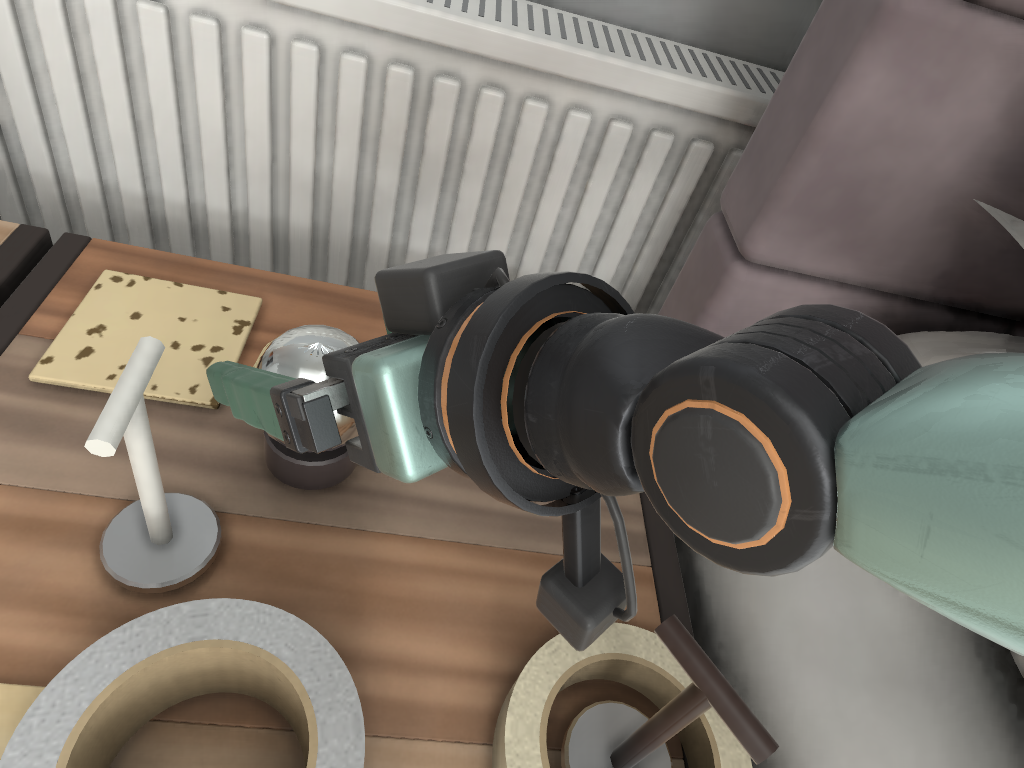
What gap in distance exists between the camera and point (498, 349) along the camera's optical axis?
176 mm

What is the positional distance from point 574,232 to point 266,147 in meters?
0.26

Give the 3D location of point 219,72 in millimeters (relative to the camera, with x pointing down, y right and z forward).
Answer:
(-222, -209, 473)

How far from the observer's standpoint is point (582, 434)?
5.97 inches

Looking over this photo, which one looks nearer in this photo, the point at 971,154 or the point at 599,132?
the point at 971,154

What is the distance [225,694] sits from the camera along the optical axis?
0.28m

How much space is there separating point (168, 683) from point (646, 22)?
563mm

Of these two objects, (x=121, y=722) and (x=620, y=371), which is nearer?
(x=620, y=371)

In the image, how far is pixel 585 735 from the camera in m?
0.30

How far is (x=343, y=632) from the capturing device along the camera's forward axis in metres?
0.31

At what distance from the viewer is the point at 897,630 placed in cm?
33.5

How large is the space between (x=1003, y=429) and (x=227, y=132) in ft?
1.79

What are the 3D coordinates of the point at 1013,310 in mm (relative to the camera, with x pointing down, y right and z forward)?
(-50, 344, 454)

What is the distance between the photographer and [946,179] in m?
0.38

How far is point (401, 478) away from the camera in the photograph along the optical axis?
19.8cm

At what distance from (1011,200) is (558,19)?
326mm

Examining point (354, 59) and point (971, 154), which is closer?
point (971, 154)

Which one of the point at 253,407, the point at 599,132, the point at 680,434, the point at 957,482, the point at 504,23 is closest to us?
the point at 957,482

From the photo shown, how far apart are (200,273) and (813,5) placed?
1.714ft

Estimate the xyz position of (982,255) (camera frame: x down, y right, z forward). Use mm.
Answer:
(-82, 299, 422)

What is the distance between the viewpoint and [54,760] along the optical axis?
0.22 meters

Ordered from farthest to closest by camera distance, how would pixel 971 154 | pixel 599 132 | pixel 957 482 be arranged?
1. pixel 599 132
2. pixel 971 154
3. pixel 957 482

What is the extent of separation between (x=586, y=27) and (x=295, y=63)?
216 millimetres
